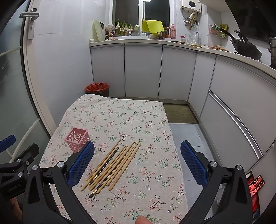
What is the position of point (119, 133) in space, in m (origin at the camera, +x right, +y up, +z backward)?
(-0.086, -0.100, -0.496)

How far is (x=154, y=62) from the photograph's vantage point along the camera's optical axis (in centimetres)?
105.5

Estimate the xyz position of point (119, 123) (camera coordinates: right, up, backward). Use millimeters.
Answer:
(-97, -59, -551)

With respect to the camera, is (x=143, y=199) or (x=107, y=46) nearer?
(x=143, y=199)

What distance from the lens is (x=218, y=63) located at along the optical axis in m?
0.59

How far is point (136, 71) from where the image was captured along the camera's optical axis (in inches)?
44.17

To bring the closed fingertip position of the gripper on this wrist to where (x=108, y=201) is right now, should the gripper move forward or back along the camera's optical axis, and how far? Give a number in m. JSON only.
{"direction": "forward", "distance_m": 0.106}

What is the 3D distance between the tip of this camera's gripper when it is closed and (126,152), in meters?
0.31

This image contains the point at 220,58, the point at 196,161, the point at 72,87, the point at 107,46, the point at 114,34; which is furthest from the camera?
the point at 114,34

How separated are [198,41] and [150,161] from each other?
1.71 metres

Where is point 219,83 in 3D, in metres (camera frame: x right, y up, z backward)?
(0.633, 0.223, -0.626)

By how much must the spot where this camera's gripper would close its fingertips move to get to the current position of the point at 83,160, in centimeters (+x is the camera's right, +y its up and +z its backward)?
(-4.9, -0.5, 5.2)

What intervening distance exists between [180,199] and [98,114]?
0.60 m

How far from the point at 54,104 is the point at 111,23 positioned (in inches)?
61.53

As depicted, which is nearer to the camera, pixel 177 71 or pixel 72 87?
pixel 72 87

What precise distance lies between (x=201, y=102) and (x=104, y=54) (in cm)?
115.2

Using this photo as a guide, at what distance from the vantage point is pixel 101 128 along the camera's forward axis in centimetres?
51.9

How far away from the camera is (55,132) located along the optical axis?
441 millimetres

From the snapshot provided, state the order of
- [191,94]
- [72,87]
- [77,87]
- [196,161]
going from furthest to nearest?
1. [191,94]
2. [77,87]
3. [72,87]
4. [196,161]

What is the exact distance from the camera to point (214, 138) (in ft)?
2.22

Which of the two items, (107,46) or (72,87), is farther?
(107,46)

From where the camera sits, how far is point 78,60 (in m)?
0.81

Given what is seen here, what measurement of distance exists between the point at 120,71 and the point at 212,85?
3.159 feet

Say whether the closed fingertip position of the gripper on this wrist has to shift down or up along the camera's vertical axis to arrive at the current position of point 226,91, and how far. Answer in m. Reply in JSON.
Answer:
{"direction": "up", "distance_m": 0.183}

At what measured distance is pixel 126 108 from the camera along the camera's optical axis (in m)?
0.67

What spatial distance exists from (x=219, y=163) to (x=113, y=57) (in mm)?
1407

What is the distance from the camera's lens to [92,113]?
0.61 meters
